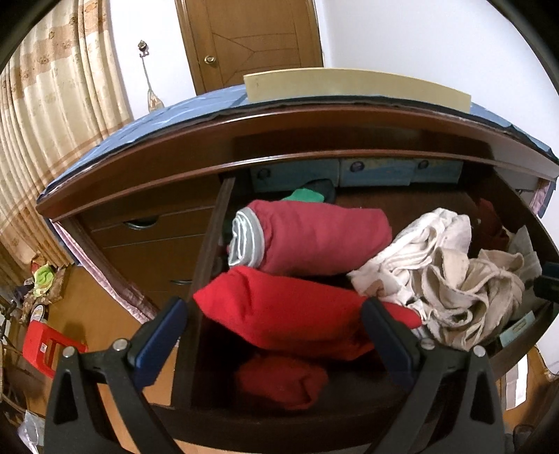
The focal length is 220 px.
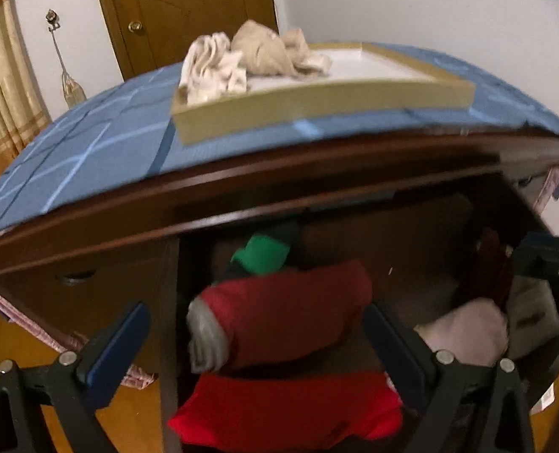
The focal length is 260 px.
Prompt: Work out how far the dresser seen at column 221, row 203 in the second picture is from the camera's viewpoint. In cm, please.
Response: 16.9 cm

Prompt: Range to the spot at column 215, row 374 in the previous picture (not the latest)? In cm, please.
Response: 11.1 cm

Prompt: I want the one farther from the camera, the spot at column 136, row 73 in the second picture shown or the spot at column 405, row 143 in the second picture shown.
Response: the spot at column 136, row 73 in the second picture shown

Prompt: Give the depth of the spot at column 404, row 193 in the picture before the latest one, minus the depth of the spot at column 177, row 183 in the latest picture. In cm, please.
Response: 15.8 cm

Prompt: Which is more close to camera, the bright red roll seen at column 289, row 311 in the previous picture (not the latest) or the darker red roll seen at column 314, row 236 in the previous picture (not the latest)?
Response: the bright red roll

